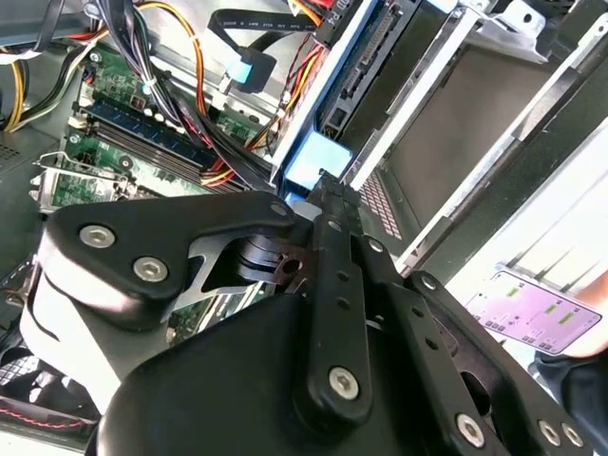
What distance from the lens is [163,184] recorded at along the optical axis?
333 mm

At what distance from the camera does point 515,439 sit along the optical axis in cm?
8.0

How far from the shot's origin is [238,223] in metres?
0.099

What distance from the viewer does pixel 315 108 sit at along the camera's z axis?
0.173 metres

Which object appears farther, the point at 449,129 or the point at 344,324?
the point at 449,129

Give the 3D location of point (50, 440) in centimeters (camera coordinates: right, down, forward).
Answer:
(-18.5, 15.7, 27.4)

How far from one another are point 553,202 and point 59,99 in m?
0.447

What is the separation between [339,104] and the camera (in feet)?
0.542

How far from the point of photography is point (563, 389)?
20.64 inches

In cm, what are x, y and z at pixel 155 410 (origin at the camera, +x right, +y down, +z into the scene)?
(-2.0, 2.6, 5.2)

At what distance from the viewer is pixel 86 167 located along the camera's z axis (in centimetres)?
31.9

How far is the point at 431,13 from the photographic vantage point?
0.482ft

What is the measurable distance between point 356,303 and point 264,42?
216mm

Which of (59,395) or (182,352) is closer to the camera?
(182,352)

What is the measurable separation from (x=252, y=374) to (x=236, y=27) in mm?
161

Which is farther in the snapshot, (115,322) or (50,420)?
(50,420)

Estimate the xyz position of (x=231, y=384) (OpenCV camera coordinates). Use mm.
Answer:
(-12, 26, 61)

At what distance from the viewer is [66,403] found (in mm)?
293

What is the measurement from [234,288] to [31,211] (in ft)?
1.020

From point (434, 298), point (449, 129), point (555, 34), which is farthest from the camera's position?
point (449, 129)

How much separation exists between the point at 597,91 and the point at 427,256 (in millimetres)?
93

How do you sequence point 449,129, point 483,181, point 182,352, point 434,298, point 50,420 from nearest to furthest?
1. point 182,352
2. point 434,298
3. point 483,181
4. point 449,129
5. point 50,420

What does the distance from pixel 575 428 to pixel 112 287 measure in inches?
3.99
